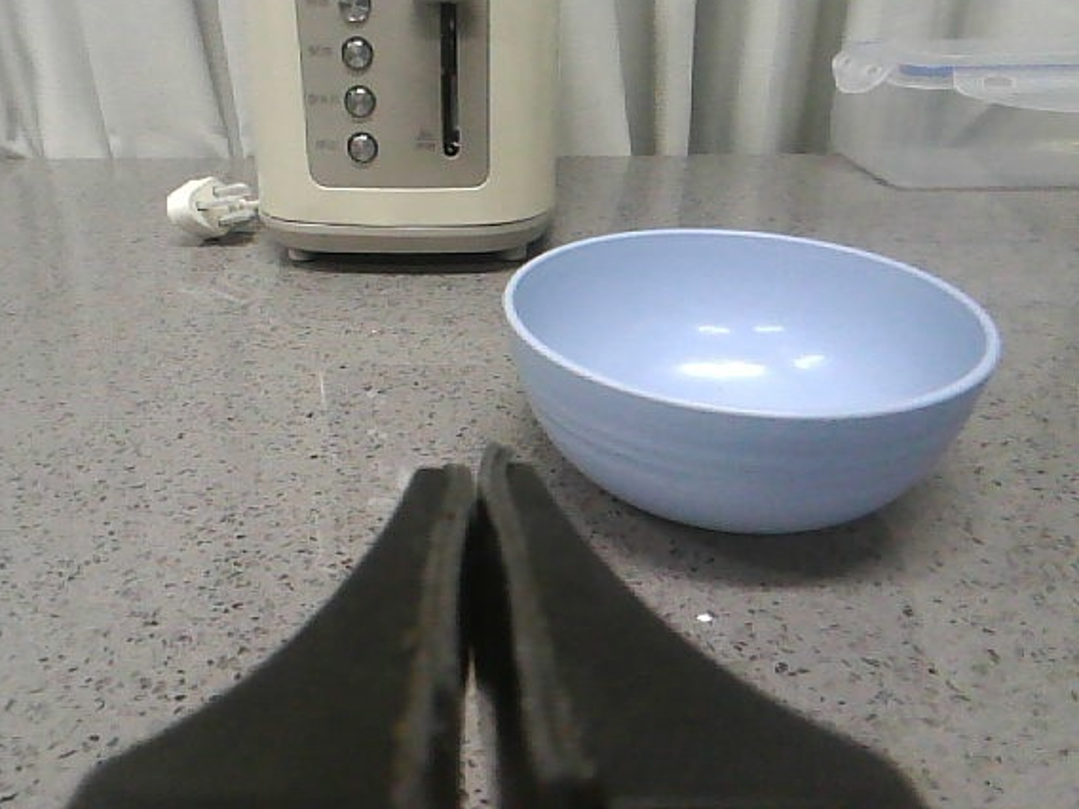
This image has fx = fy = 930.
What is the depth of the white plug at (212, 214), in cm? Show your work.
Physical size: about 3.4 cm
Opposite edges: (212, 177), (212, 240)
Size in the image = 240 - 177 = 63 px
Distance from the camera = focal length * physical size / size in the image = 930 * 3.4 / 63 = 50.2 cm
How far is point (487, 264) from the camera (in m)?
0.464
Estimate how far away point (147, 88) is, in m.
0.669
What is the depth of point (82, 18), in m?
0.651
